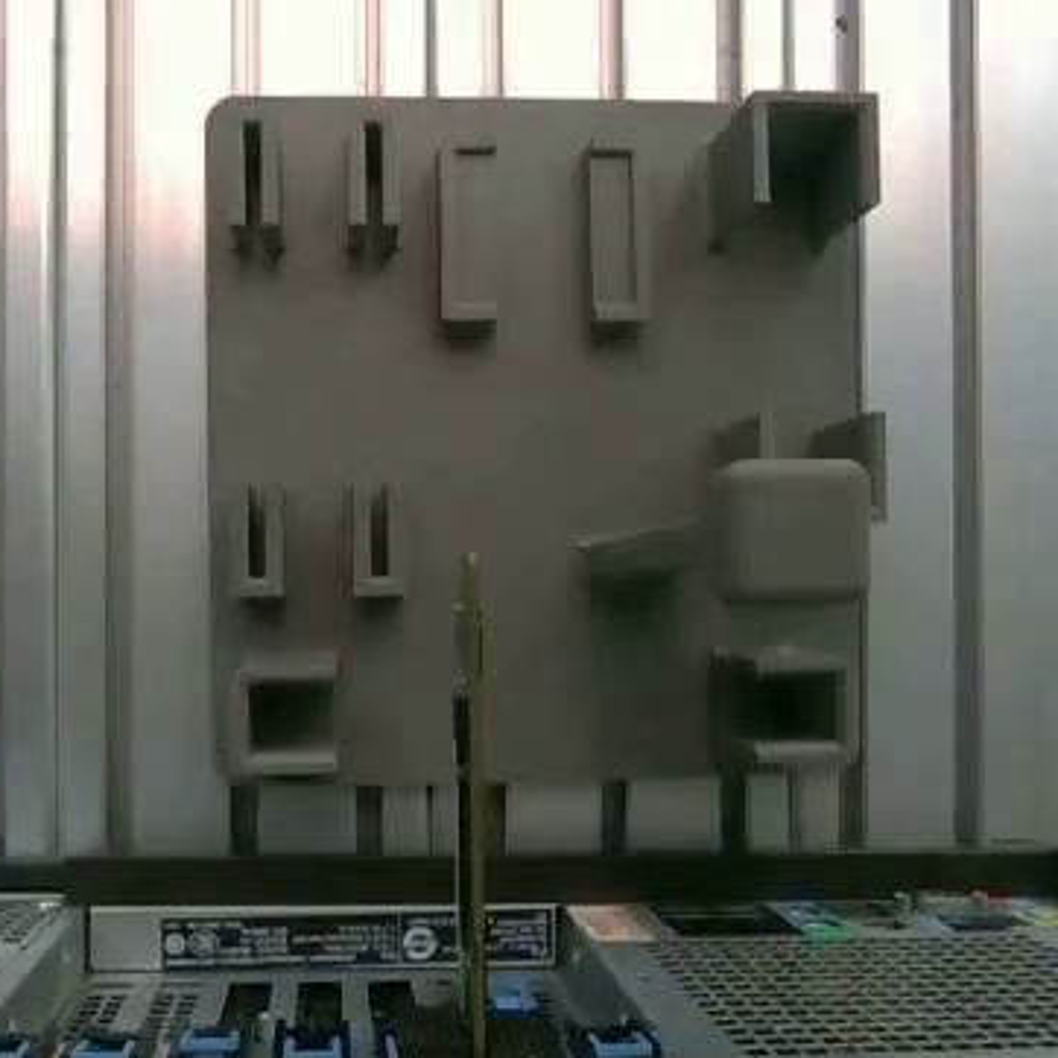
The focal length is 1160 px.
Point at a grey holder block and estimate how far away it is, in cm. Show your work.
Position in the image: (796, 153)
Opposite edges: (708, 169), (878, 169)
Apparent size = 878 - 708 = 170 px
Physical size ≈ 5.0 cm
Depth = focal length · physical size / apparent size = 1160 · 5.0 / 170 = 34.1 cm
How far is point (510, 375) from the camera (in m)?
0.367
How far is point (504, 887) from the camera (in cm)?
35.9
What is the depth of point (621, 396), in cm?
36.9
